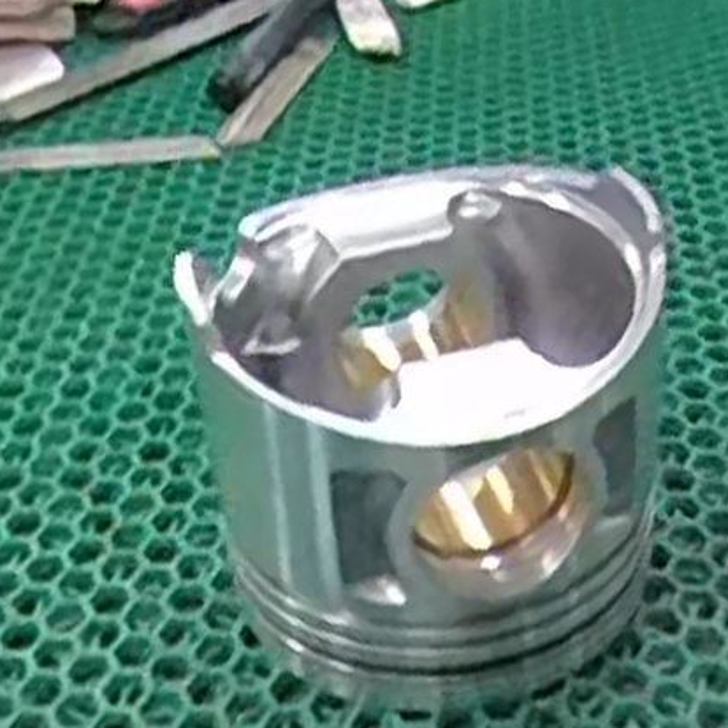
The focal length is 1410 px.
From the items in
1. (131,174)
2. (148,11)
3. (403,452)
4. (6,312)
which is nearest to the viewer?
(403,452)

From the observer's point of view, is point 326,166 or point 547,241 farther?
point 326,166

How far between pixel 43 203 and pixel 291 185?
3.68 inches

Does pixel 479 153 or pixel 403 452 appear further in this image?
pixel 479 153

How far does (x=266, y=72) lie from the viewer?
61.4 cm

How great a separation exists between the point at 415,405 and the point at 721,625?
4.46 inches

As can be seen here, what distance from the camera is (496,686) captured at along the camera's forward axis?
347 millimetres

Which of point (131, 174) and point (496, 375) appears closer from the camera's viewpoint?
point (496, 375)

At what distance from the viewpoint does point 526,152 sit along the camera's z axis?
0.564 m

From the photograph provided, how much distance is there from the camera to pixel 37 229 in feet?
1.752

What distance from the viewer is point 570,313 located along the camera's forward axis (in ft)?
1.219

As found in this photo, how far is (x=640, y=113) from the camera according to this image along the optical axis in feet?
1.903

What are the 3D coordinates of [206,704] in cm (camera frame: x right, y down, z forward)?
(-3.8, 8.3, 35.6)

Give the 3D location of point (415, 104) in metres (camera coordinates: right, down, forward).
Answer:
(0.022, -0.112, 0.600)

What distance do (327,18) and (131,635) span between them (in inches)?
14.31

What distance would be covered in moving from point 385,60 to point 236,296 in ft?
0.972

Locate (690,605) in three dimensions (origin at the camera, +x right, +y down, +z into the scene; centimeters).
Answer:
(8.5, 6.3, 36.5)

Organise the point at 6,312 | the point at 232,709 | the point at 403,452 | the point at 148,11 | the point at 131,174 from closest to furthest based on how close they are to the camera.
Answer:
the point at 403,452 < the point at 232,709 < the point at 6,312 < the point at 131,174 < the point at 148,11

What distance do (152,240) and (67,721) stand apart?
0.213m

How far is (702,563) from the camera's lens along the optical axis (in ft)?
1.233

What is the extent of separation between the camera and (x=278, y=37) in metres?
0.630

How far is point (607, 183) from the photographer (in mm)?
349

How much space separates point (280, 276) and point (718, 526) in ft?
0.458
